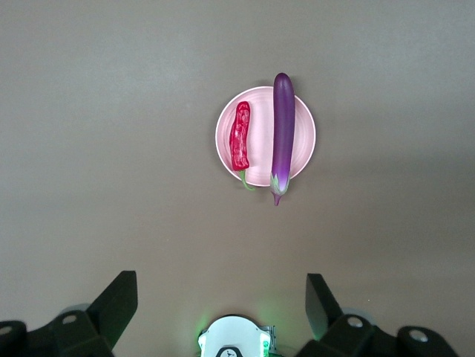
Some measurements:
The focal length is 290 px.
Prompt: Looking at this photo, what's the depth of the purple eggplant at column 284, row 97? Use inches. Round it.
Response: Looks like 20in.

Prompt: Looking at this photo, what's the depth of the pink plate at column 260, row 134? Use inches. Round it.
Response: Looks like 23in.

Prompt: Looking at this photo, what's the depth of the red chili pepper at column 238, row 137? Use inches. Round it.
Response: Looks like 22in.

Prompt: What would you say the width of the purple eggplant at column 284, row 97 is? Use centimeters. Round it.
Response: Around 4cm, I'd say.

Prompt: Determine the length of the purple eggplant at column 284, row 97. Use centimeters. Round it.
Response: Roughly 23cm.

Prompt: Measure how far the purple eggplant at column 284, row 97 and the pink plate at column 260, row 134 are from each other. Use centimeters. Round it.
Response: Close to 10cm.

